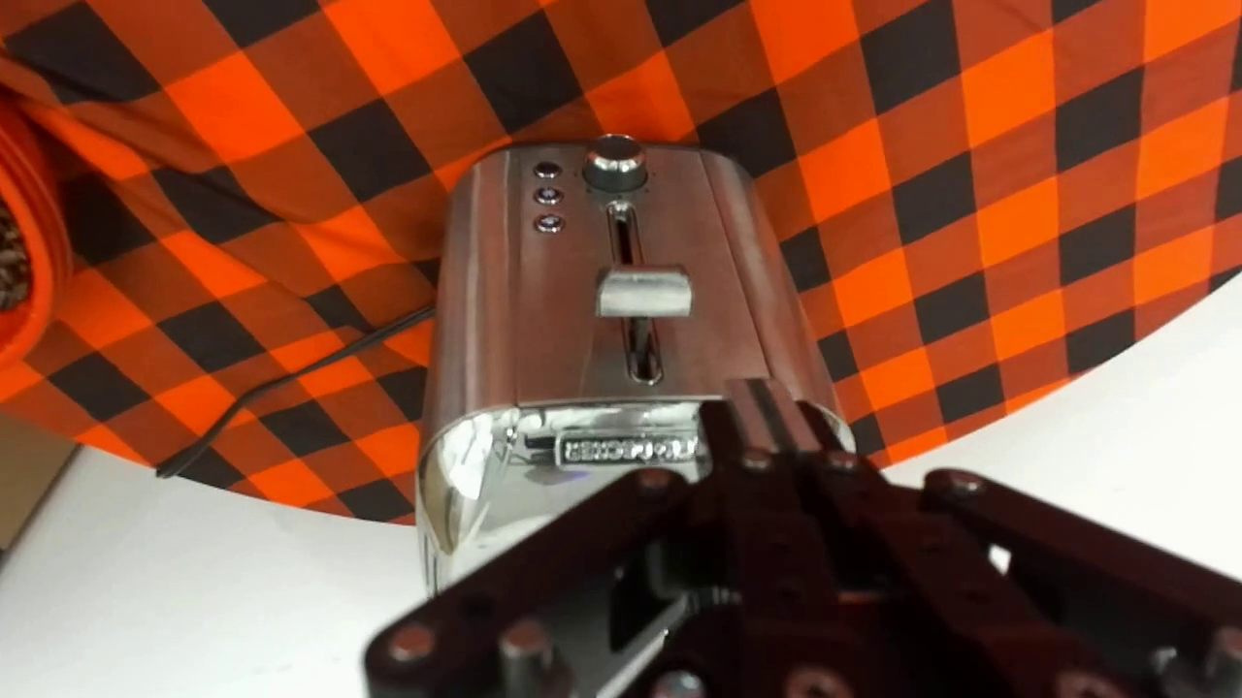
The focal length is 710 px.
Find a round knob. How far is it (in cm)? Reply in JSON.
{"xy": [614, 173], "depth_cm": 28.5}
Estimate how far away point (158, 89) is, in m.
0.304
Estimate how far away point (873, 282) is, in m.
0.394
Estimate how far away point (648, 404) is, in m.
0.217
